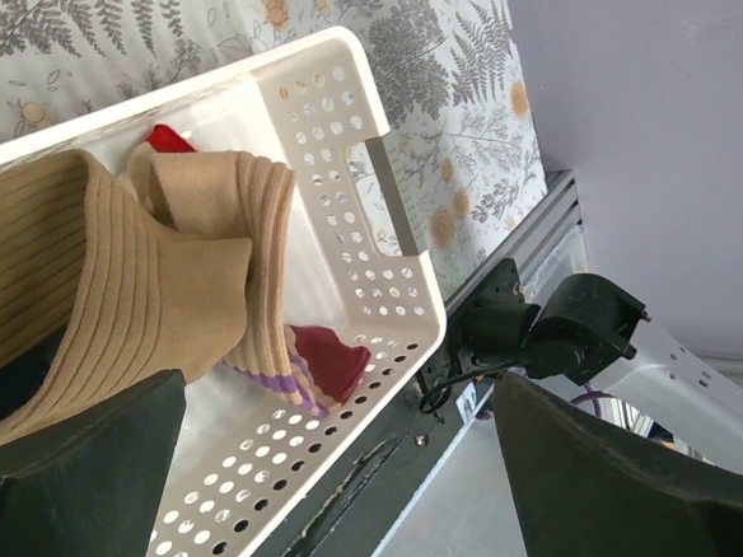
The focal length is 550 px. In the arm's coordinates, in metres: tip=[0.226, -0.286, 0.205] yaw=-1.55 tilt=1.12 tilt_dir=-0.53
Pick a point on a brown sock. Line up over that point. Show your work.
Brown sock: pixel (159, 317)
Going straight down, the gripper lands at: (152, 358)
Error right in the picture ~ 0.004 m
Error up in the picture ~ 0.016 m
Picture right, in the arm's axes = (cos(yaw), sin(yaw)) = (cos(-1.55), sin(-1.55)) = (0.021, -1.000)
Picture up, in the arm's axes = (-sin(yaw), cos(yaw)) = (1.000, 0.021)
Move = error right * picture right + error up * picture up = 0.004 * (0.021, -1.000) + 0.016 * (1.000, 0.021) = (0.016, -0.004) m
Target = tip + move = (0.226, -0.286) + (0.016, -0.004) = (0.242, -0.290) m
Length of the move = sqrt(0.016**2 + (-0.004)**2) = 0.016 m
Lined up to begin with (within 0.02 m)? 0.016 < 0.02, so yes
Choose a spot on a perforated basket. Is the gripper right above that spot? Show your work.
Perforated basket: pixel (286, 104)
Going straight down, the gripper lands at: (152, 358)
Error right in the picture ~ 0.122 m
Error up in the picture ~ 0.152 m
Picture right, in the arm's axes = (cos(yaw), sin(yaw)) = (cos(-1.55), sin(-1.55)) = (0.021, -1.000)
Picture up, in the arm's axes = (-sin(yaw), cos(yaw)) = (1.000, 0.021)
Move = error right * picture right + error up * picture up = 0.122 * (0.021, -1.000) + 0.152 * (1.000, 0.021) = (0.155, -0.119) m
Target = tip + move = (0.226, -0.286) + (0.155, -0.119) = (0.381, -0.405) m
Length of the move = sqrt(0.155**2 + (-0.119)**2) = 0.195 m
Lined up (within 0.02 m)? 0.195 >= 0.02, so no
